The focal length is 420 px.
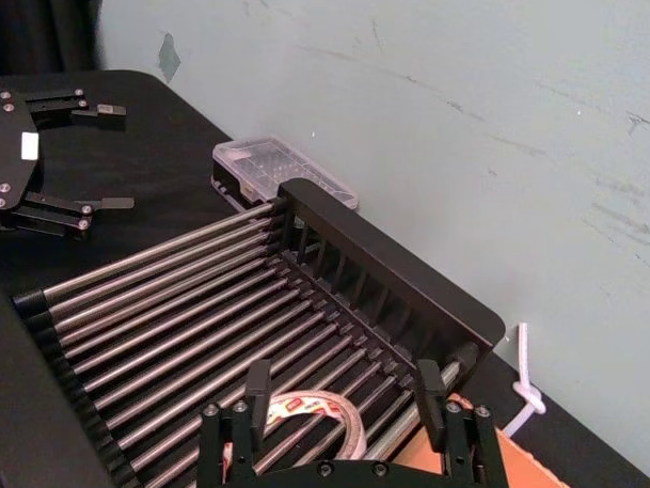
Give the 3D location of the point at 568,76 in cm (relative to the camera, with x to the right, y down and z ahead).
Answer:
(16.5, -11.3, 28.1)

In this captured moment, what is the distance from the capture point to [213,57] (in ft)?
1.960

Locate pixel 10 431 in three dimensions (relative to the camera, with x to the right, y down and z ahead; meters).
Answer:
(-0.134, 0.080, 0.178)

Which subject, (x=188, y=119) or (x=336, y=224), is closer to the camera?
(x=336, y=224)

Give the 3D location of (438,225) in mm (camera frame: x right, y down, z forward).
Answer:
(107, -17, 397)

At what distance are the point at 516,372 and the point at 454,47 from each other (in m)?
0.281

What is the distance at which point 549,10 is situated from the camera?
27.8 cm

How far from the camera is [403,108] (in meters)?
0.386

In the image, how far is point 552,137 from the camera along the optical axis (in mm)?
300

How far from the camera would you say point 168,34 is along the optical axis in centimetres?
67.5

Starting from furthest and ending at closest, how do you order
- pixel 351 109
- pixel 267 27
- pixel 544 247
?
pixel 267 27 > pixel 351 109 > pixel 544 247

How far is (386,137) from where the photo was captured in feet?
1.348

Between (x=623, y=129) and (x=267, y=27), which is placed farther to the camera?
(x=267, y=27)

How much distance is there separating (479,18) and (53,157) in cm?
47.4

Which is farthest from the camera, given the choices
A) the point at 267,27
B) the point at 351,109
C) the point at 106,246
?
the point at 267,27

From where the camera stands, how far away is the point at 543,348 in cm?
35.5

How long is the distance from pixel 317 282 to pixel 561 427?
233 mm

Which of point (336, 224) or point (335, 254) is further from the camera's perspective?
point (335, 254)

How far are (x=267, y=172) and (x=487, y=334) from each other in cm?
28.5

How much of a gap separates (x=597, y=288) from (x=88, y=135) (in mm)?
589

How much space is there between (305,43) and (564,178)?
300 millimetres

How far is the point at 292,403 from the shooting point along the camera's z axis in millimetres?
276

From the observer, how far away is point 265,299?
370 mm
